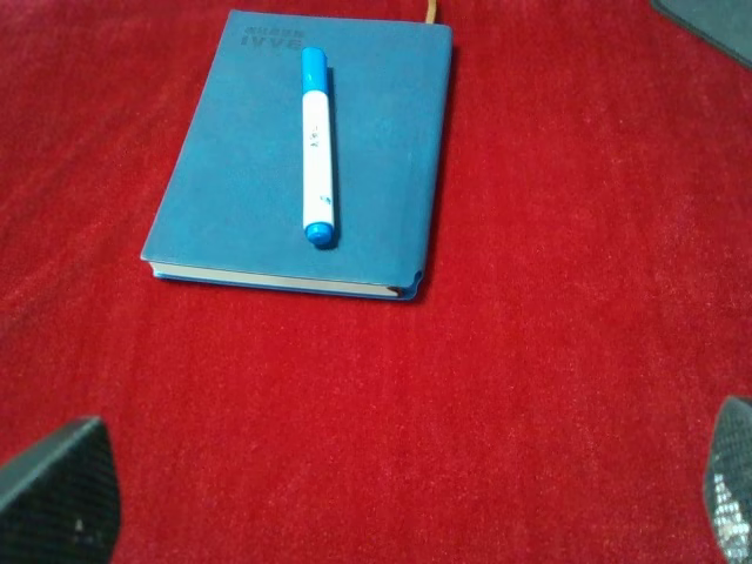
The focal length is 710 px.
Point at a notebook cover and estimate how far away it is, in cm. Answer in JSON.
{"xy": [722, 22], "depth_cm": 48.6}
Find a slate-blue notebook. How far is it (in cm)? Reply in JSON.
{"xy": [228, 223], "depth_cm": 39.4}
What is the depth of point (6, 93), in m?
0.47
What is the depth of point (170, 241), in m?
0.39
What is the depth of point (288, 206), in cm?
39.9
